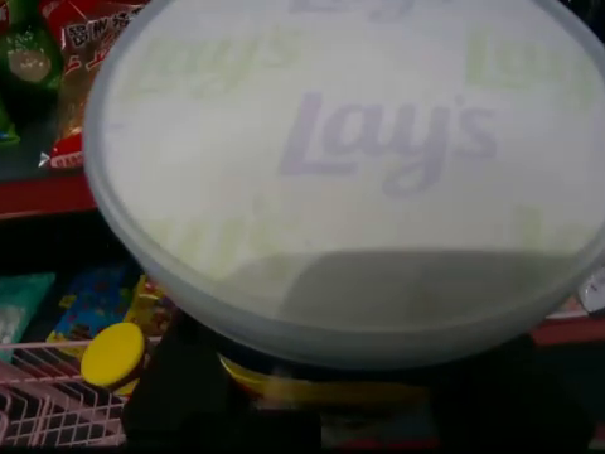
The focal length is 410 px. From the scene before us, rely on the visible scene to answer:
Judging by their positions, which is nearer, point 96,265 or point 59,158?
point 59,158

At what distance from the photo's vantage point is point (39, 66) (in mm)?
592

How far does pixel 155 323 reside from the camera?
0.772m

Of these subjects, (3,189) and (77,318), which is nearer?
(3,189)

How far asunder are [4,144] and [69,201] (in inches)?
6.94

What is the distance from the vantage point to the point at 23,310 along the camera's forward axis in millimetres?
848

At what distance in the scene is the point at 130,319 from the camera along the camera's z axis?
0.787 m

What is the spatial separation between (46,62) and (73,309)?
476 mm

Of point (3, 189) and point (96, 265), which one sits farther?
point (96, 265)

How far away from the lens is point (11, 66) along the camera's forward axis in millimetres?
592

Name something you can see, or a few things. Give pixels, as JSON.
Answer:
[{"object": "white lid", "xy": [364, 164]}]

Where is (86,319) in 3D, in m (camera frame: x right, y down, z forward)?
(-0.428, 0.184, 0.808)

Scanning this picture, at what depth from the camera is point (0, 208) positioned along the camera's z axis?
0.490 meters

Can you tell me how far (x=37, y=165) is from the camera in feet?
1.651

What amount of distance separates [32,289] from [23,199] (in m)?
0.508

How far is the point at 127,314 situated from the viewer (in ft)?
2.630

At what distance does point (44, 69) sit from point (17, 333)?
539 mm

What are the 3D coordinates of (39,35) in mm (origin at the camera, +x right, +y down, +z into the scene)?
(-370, -268, 577)
